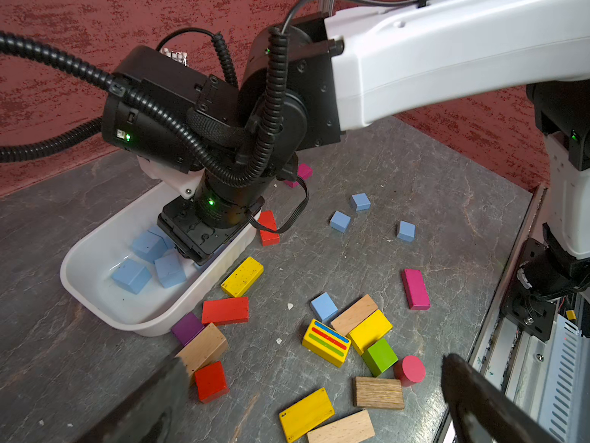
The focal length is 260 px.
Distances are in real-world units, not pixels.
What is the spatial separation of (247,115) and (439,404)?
0.388 m

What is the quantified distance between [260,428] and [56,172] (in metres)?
0.556

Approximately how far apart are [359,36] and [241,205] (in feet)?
0.509

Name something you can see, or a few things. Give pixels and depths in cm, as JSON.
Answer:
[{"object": "red block", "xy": [210, 381], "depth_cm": 29.9}]

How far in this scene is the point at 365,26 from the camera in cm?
15.0

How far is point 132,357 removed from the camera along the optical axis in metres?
0.336

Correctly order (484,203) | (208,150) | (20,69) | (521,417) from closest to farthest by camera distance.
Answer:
1. (521,417)
2. (208,150)
3. (20,69)
4. (484,203)

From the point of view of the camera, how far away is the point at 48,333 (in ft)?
1.144

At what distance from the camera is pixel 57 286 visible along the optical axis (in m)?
0.385

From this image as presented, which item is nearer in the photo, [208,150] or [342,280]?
[208,150]

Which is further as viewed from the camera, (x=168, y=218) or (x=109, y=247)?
(x=109, y=247)

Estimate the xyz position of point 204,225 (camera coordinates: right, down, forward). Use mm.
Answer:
(-95, 4, 283)

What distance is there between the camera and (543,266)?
0.375 meters

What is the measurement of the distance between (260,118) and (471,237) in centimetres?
50.0

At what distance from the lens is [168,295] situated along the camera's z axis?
0.383 metres

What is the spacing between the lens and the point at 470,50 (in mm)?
142

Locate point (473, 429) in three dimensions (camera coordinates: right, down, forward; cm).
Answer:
(5.6, 6.1, 7.6)

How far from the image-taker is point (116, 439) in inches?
2.61
